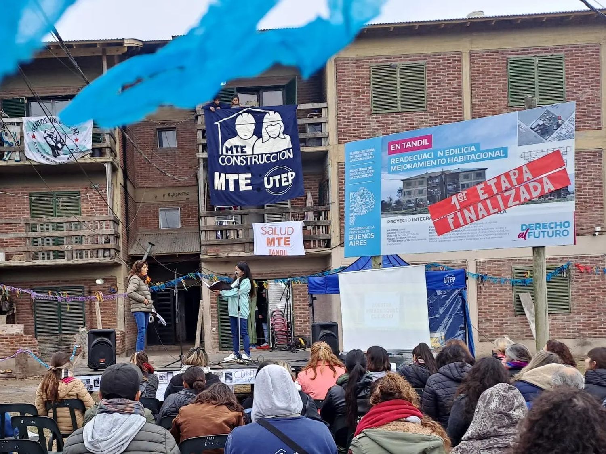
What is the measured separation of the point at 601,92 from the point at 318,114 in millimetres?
7929

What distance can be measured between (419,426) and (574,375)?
109 centimetres

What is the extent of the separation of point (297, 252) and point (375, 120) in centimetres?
443

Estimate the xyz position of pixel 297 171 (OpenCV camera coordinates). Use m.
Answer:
(-0.16, -1.48, 16.08)

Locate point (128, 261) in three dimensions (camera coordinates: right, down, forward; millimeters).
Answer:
(-5630, 1116, 19391)

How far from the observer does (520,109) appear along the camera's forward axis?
55.9ft

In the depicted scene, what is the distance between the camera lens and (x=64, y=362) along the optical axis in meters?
6.12

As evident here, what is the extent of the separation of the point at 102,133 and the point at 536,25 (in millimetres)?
12844

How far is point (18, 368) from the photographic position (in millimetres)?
15500

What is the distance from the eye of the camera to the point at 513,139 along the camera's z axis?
10102 mm

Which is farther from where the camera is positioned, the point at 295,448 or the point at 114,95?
the point at 114,95

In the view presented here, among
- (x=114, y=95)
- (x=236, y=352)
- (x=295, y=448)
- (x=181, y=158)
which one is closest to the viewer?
(x=295, y=448)

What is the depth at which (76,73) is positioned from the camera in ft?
59.3

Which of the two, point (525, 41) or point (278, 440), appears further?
point (525, 41)

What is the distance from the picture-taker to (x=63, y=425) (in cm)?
610

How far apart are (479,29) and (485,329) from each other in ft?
27.6

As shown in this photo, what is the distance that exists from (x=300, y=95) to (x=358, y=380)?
567 inches

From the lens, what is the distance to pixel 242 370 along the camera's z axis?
29.7 ft

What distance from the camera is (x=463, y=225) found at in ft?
33.9

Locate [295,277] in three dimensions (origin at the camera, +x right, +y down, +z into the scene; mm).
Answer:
(-223, 1436, 17000)

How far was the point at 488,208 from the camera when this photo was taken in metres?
10.2

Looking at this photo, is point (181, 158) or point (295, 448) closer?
point (295, 448)

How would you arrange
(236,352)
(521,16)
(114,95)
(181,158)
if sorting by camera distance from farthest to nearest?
1. (181,158)
2. (521,16)
3. (236,352)
4. (114,95)
